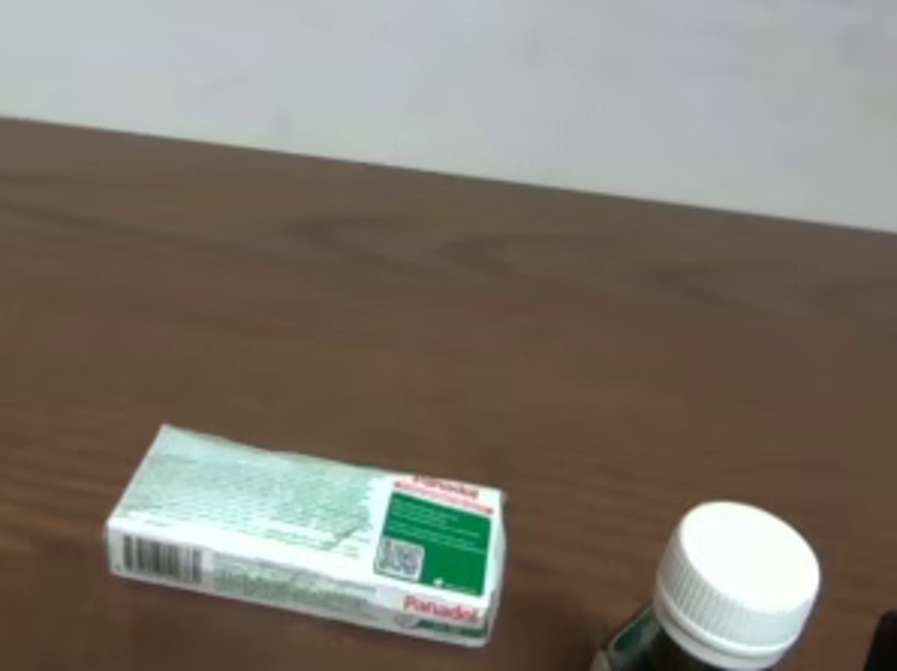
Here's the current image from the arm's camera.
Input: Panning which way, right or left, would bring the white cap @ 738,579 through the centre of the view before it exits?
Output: right
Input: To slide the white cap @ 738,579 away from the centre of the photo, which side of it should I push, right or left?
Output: left
